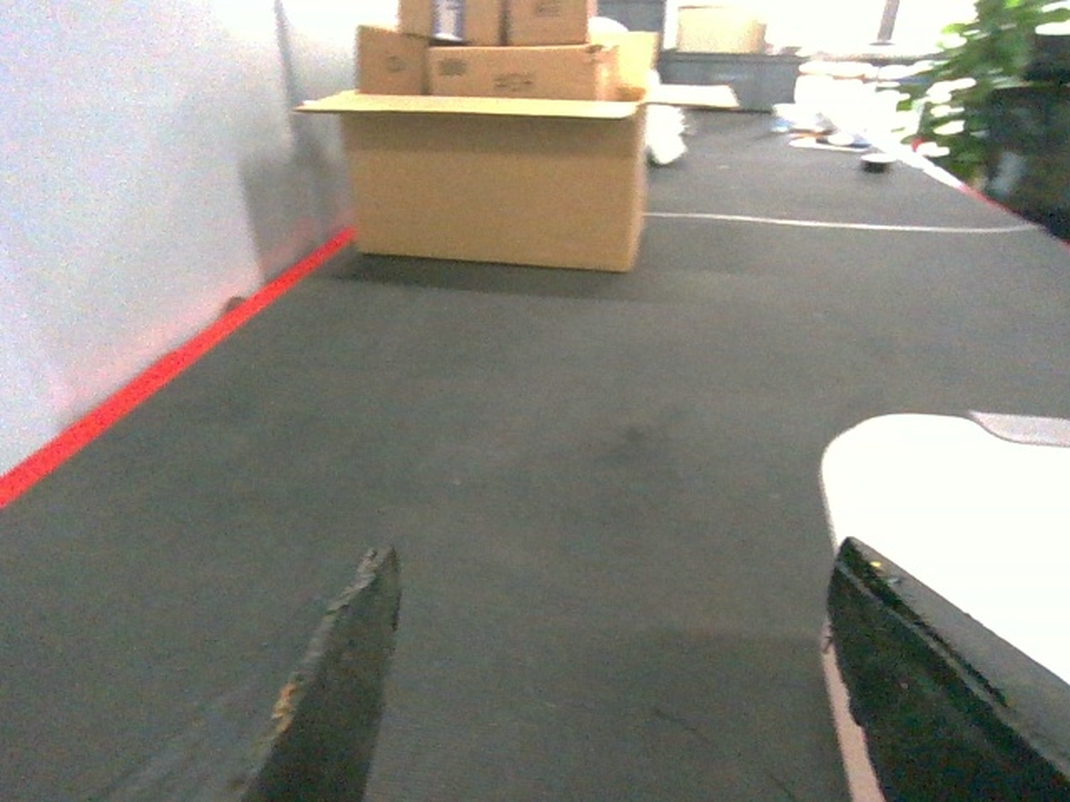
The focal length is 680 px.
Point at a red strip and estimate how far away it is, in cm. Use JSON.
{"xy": [161, 371], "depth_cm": 79.3}
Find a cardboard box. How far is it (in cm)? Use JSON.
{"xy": [392, 59], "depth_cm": 100.5}
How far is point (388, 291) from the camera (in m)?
0.998
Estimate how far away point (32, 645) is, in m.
0.443
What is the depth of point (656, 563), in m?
0.511
